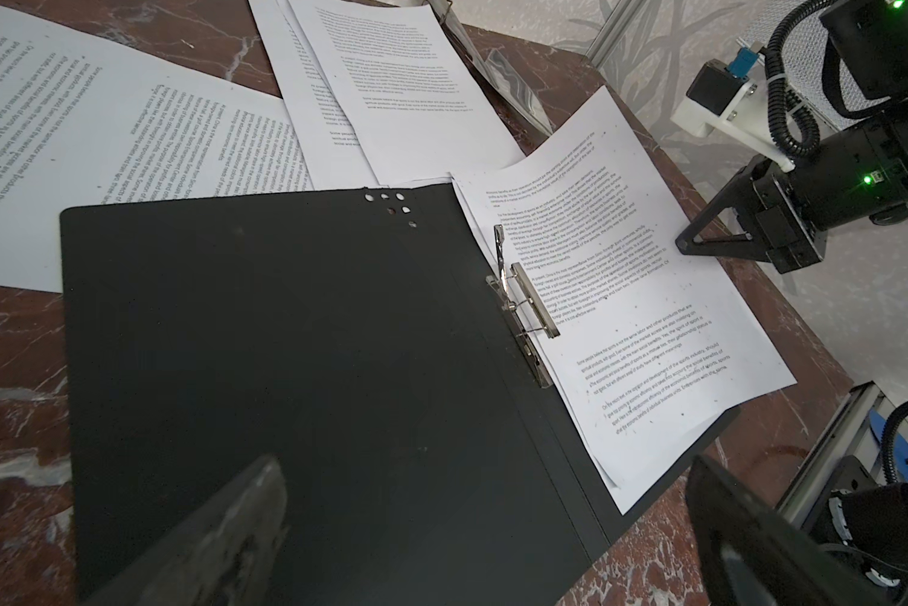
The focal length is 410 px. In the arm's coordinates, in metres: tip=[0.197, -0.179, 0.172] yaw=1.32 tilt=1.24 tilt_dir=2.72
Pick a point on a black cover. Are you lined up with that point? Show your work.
Black cover: pixel (287, 325)
Going straight down, the gripper lands at: (335, 569)
Offset right in the image ≈ -0.057 m
Offset up in the image ≈ 0.115 m
Image right, in the arm's axes = (cos(yaw), sin(yaw)) = (cos(1.32), sin(1.32)) = (0.248, 0.969)
Image up, in the arm's axes = (-sin(yaw), cos(yaw)) = (-0.969, 0.248)
Move = offset right × image right + offset up × image up = -0.057 × (0.248, 0.969) + 0.115 × (-0.969, 0.248) = (-0.126, -0.027) m
Goal = tip + move = (0.197, -0.179) + (-0.126, -0.027) = (0.071, -0.206) m
Distance to move = √((-0.126)² + (-0.027)²) = 0.129 m
Lined up (within 0.02 m)? 0.129 ≥ 0.02, so no
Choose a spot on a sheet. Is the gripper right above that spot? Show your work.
Sheet: pixel (49, 119)
Going straight down, the gripper lands at: (335, 569)
Offset right in the image ≈ -0.236 m
Offset up in the image ≈ 0.215 m
Image right, in the arm's axes = (cos(yaw), sin(yaw)) = (cos(1.32), sin(1.32)) = (0.248, 0.969)
Image up, in the arm's axes = (-sin(yaw), cos(yaw)) = (-0.969, 0.248)
Move = offset right × image right + offset up × image up = -0.236 × (0.248, 0.969) + 0.215 × (-0.969, 0.248) = (-0.267, -0.175) m
Goal = tip + move = (0.197, -0.179) + (-0.267, -0.175) = (-0.070, -0.354) m
Distance to move = √((-0.267)² + (-0.175)²) = 0.319 m
Lined up (within 0.02 m)? 0.319 ≥ 0.02, so no
